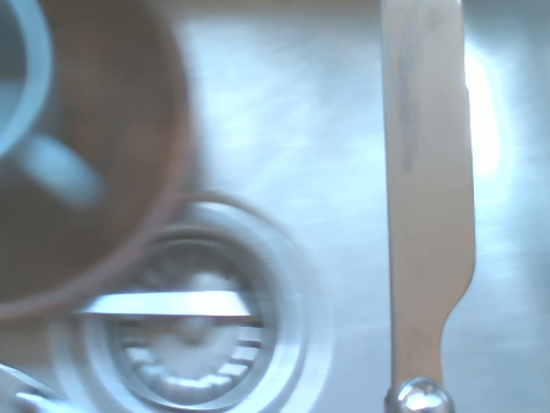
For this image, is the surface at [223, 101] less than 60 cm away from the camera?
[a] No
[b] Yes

b

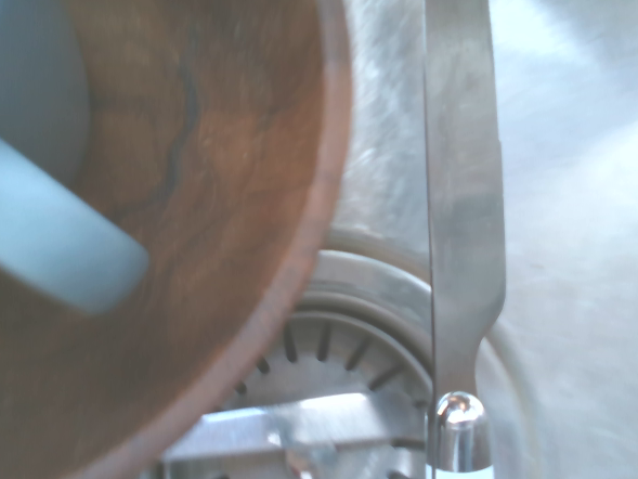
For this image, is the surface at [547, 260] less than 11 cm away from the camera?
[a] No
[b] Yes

a

